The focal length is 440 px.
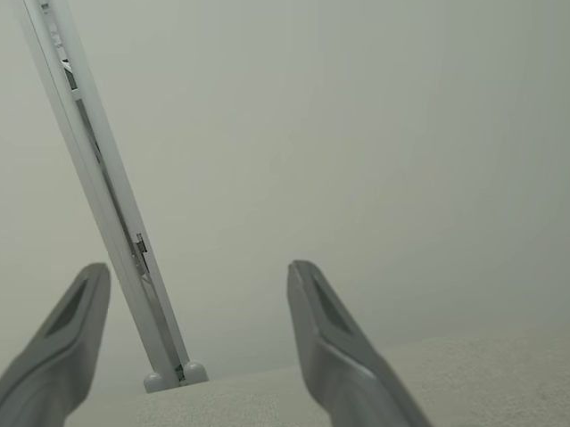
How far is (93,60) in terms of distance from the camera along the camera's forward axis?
2.124ft

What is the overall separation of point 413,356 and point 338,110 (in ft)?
1.204

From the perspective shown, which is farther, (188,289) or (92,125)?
(188,289)

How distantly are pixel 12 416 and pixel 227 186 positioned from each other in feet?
2.132

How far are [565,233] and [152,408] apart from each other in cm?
64.5

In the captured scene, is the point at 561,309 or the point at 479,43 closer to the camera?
the point at 479,43

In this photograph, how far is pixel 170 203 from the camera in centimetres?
70.5

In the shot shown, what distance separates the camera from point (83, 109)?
671mm

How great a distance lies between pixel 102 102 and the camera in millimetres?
662

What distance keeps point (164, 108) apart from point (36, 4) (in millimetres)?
248

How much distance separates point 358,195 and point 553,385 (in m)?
0.379

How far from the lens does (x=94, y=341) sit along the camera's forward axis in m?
0.082

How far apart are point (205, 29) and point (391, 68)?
0.270 meters

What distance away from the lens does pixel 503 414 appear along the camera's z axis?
36.0 cm

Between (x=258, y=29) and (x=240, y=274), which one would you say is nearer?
(x=258, y=29)

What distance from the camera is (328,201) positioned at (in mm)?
714

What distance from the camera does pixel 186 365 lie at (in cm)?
78.0

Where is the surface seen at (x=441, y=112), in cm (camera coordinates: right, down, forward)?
(21.6, -14.2, 68.9)

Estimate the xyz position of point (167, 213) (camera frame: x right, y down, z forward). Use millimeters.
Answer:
(-194, -1, 709)

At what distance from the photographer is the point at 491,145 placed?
2.304 ft

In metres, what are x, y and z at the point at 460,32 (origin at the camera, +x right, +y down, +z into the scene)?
(0.232, -0.244, 0.664)
